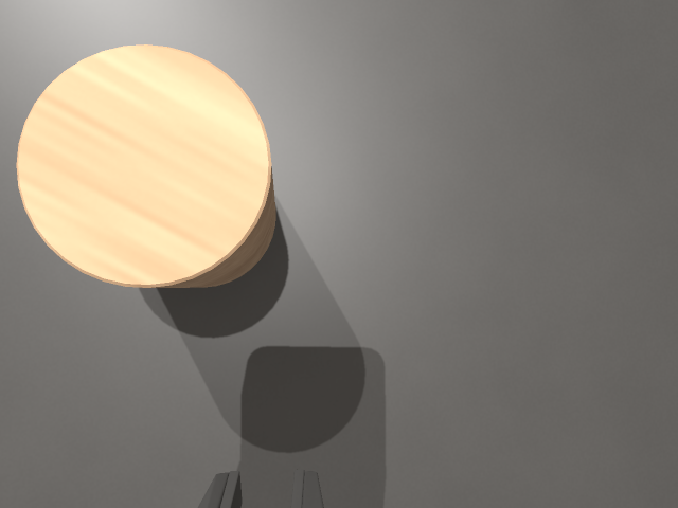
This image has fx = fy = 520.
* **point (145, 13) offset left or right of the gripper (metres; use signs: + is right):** -0.035
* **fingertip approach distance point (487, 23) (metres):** 0.071
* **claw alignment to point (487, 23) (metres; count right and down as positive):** 0.055, -0.089
